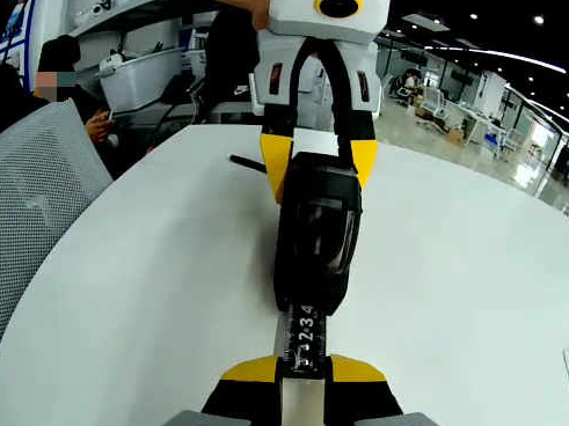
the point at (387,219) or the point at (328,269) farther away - The point at (387,219)
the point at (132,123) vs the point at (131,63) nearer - The point at (131,63)
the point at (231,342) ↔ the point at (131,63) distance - 1320mm
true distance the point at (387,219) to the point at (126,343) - 261mm
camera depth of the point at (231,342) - 132mm
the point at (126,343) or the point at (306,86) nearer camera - The point at (126,343)
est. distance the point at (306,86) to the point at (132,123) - 954mm
